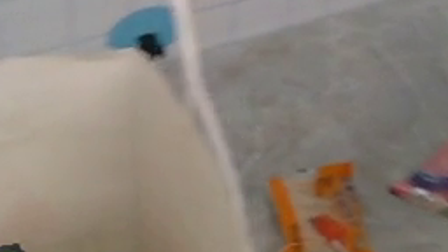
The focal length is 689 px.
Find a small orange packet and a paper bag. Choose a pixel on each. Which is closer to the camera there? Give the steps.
Small orange packet: at (321, 214), depth ≈ 56.6 cm
Paper bag: at (86, 200), depth ≈ 38.5 cm
Comparison: 38.5 < 56.6
Answer: paper bag
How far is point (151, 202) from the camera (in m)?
0.374
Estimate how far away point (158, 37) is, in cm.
78.3
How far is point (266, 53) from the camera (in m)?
0.790
